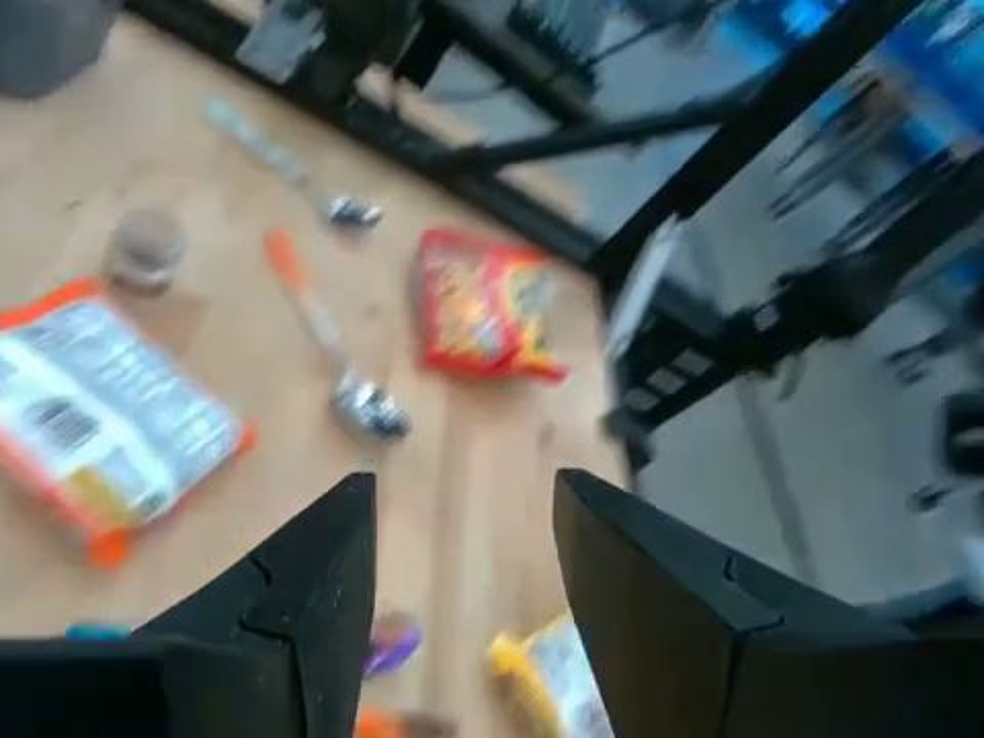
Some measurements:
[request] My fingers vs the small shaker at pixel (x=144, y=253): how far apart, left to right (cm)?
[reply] Estimate: 15.6 centimeters left.
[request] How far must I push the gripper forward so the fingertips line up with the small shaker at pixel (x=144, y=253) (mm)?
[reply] About 282 millimeters.
